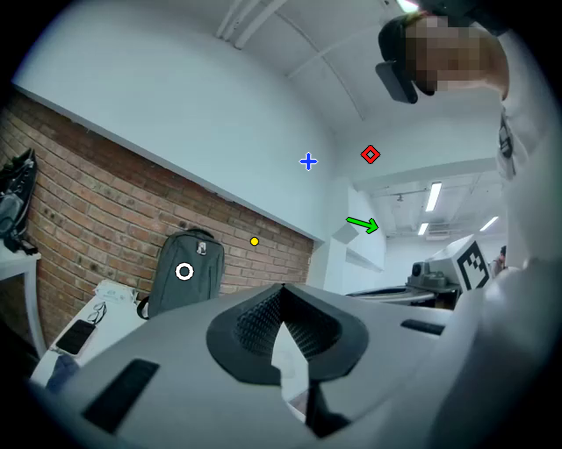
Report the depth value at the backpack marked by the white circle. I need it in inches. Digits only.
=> 17.9
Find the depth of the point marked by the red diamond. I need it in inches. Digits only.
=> 52.0
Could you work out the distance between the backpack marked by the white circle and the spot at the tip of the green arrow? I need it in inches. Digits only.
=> 160.8
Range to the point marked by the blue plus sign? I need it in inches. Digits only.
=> 46.5
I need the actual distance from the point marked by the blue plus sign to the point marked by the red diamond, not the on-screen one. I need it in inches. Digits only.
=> 33.5
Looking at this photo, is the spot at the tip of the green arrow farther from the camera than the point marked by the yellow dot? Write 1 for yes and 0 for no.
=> 1
